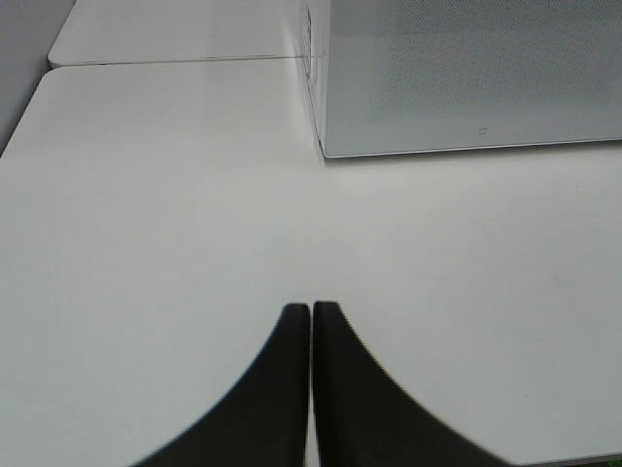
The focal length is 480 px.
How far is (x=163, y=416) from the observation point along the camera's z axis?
35.3 centimetres

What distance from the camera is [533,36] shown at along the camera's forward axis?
1.460ft

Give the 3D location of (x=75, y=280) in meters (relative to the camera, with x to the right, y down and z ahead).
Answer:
(-0.210, 0.061, 0.434)

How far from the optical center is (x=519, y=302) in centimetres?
42.1

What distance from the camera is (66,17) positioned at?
77.1 cm

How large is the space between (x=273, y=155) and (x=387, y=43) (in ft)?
0.60

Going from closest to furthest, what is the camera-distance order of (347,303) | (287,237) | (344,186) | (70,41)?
(347,303) < (287,237) < (344,186) < (70,41)

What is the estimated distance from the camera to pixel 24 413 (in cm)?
35.4

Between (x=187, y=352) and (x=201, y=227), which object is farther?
(x=201, y=227)

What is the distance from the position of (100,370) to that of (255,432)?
360mm

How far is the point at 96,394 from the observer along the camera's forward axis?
36.4cm

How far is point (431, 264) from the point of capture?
0.45 m

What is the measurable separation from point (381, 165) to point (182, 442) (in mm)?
495

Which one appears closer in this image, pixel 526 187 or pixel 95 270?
pixel 95 270

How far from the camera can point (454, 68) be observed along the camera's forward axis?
18.15 inches

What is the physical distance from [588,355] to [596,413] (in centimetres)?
4.8

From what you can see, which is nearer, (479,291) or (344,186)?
(479,291)

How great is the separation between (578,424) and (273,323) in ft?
0.79

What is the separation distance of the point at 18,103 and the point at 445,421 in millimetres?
603

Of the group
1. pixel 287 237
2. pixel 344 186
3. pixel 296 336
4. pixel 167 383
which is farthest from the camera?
pixel 344 186

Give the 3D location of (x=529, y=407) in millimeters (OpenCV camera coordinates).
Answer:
(163, 144, 359)

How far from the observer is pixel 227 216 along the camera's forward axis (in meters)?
0.49

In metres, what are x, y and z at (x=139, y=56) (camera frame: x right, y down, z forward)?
(-0.244, -0.223, 0.693)
